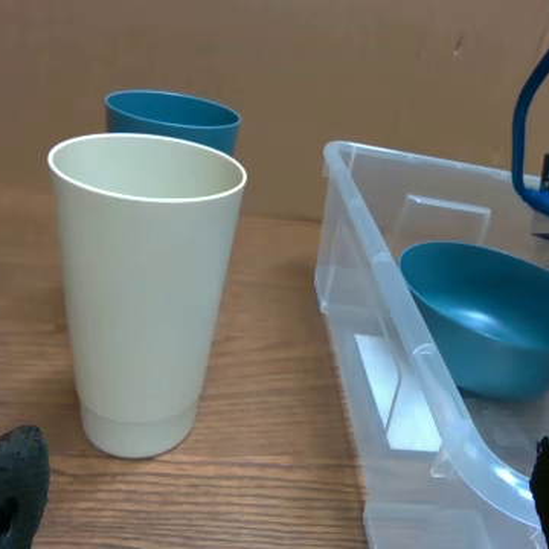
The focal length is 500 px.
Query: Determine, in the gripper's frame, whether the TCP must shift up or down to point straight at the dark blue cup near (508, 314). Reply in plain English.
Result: It's down in the gripper's frame.
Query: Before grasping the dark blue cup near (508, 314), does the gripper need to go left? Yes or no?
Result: no
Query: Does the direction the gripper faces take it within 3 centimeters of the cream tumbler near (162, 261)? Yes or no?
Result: no
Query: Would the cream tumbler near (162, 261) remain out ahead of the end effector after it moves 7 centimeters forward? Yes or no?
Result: yes
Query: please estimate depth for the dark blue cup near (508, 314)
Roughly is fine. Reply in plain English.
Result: Looks like 43 centimeters.
